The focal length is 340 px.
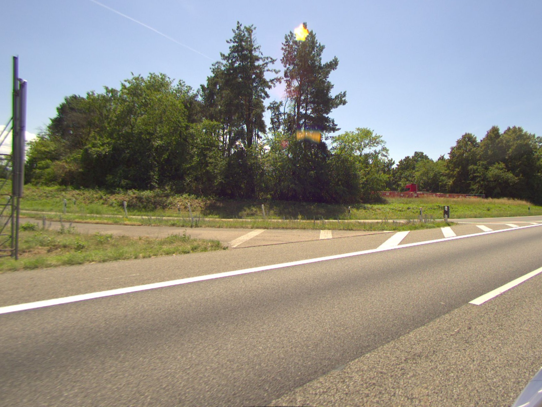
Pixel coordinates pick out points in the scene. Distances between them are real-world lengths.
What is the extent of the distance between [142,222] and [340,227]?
9.85m

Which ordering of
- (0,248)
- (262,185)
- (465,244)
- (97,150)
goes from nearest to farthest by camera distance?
(0,248) < (465,244) < (262,185) < (97,150)

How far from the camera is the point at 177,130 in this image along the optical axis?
37890 millimetres

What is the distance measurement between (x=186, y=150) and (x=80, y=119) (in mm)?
19564

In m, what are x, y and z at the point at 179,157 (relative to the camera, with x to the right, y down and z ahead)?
(-9.83, -4.74, 36.65)

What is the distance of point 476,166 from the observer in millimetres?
76420

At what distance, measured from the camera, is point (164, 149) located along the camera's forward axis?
1721 inches

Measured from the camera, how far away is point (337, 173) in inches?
1457

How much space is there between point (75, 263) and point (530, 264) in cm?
1026

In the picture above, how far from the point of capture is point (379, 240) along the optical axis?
11653mm

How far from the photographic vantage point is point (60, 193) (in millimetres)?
35837

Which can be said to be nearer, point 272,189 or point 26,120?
point 26,120

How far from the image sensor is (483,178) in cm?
7399

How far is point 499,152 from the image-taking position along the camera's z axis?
2931 inches

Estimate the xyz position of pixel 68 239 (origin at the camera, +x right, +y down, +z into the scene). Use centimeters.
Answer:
(-611, 104, 1038)

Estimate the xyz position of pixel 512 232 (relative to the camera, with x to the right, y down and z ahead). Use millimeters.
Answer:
(10844, 1262, 14766)

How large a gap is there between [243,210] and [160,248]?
830 inches

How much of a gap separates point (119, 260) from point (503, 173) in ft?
269

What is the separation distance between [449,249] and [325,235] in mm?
4446

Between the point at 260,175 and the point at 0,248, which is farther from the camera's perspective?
the point at 260,175

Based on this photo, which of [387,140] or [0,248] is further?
[387,140]

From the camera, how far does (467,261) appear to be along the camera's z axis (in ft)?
26.1

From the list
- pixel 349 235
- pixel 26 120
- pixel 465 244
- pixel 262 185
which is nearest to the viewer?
pixel 26 120
